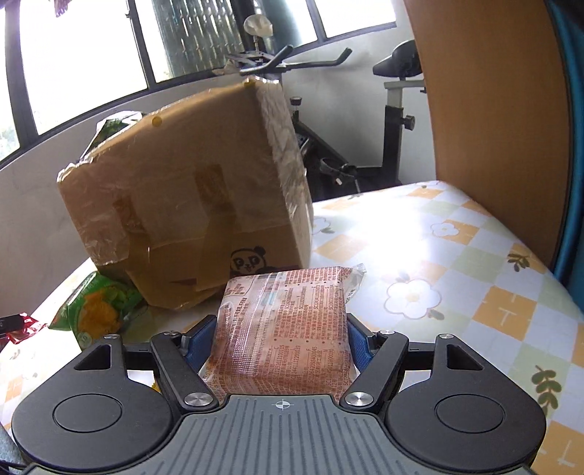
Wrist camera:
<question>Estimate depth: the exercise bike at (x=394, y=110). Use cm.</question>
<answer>75.1 centimetres</answer>
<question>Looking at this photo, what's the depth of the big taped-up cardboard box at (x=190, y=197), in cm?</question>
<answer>23.8 centimetres</answer>
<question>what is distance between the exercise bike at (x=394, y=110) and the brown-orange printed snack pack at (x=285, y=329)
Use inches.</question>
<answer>35.2 inches</answer>
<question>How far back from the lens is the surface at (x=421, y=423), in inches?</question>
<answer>1.8 inches</answer>
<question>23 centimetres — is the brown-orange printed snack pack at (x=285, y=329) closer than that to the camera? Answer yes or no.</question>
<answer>yes</answer>
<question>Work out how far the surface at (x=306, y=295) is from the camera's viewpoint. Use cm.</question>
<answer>12.8 centimetres</answer>
